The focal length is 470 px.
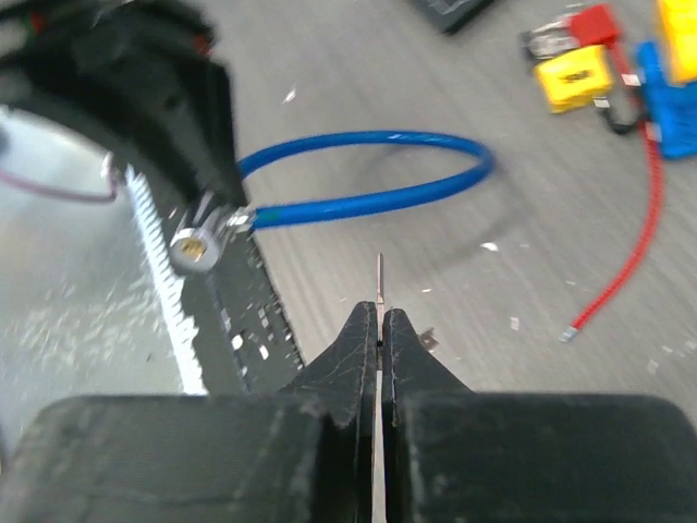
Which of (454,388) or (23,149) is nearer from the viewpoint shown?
(454,388)

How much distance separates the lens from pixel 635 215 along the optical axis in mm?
327

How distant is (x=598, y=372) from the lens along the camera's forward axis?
0.31m

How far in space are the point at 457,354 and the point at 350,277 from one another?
0.12 meters

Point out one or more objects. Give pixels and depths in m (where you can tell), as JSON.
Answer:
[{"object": "cylinder", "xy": [196, 243], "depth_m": 0.239}, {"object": "thin metal key", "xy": [379, 282]}]

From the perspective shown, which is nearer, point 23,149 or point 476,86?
point 476,86

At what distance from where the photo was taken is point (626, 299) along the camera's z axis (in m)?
0.32

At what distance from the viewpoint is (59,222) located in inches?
25.38

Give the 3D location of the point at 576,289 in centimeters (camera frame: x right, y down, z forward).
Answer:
(16.9, 2.1, 33.4)

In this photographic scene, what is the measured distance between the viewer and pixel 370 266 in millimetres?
419

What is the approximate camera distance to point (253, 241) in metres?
0.49

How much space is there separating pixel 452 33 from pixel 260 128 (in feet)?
0.73

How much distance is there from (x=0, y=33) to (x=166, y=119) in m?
0.06

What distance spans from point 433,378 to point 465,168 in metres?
0.34

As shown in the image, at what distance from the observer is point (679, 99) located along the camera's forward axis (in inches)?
11.99

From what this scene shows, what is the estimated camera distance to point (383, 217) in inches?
16.73

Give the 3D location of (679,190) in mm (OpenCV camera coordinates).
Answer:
(238, -52, 316)

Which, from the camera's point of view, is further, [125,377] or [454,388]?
[125,377]
